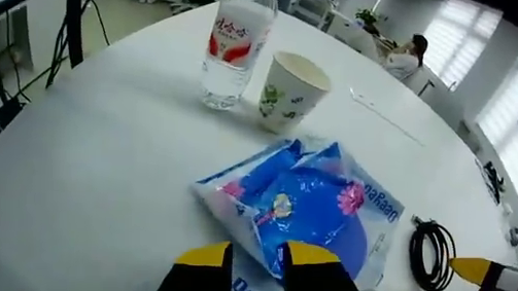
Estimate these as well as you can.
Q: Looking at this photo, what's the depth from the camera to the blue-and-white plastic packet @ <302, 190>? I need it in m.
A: 0.18 m
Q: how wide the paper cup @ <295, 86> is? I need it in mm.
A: 60 mm
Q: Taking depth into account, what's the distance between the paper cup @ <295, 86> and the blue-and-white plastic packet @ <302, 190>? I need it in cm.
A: 10 cm
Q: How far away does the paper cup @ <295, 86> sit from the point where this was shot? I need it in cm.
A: 21 cm
